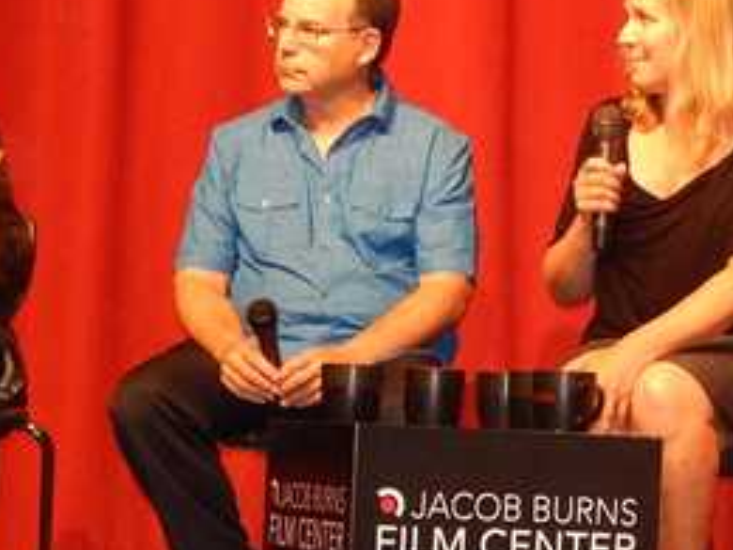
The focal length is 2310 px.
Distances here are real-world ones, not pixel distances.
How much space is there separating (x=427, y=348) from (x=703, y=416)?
553 millimetres

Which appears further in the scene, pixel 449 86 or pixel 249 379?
pixel 449 86

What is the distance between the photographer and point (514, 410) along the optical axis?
3.16m

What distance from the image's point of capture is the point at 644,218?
12.3 feet

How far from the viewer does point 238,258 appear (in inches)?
159

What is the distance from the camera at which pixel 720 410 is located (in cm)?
348

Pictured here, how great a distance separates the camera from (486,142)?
4.54 m

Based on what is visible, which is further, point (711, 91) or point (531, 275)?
point (531, 275)

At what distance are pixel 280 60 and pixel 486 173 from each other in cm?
72

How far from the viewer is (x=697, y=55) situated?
372 centimetres

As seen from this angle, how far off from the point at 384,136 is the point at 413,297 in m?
0.31

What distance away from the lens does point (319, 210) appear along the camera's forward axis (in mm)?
3945

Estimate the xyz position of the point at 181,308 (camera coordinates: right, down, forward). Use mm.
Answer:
(-305, 57, 3906)

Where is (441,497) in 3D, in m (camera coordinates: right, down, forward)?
(0.10, 0.29, 2.98)

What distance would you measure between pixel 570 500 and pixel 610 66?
1.67 meters

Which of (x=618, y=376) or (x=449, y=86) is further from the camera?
(x=449, y=86)

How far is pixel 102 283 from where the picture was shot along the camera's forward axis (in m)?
4.94

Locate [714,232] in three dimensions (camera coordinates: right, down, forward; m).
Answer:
(0.56, -0.07, 3.68)

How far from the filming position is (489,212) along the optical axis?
4.55m

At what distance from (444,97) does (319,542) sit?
1.69 meters

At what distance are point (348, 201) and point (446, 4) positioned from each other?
0.82 meters
